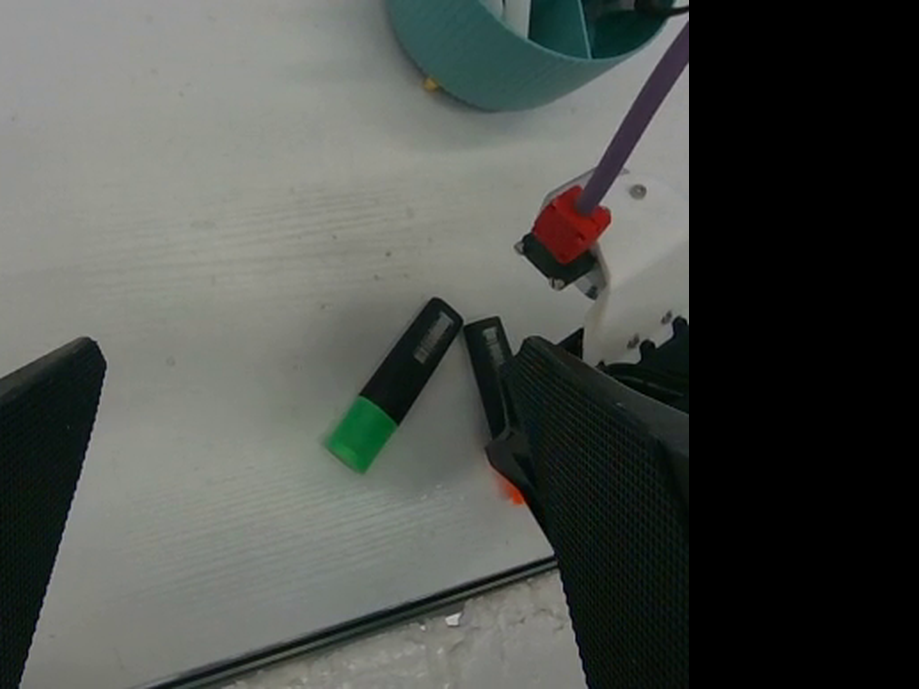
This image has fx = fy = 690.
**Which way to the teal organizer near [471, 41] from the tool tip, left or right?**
right

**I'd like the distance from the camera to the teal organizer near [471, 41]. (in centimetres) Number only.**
35.5

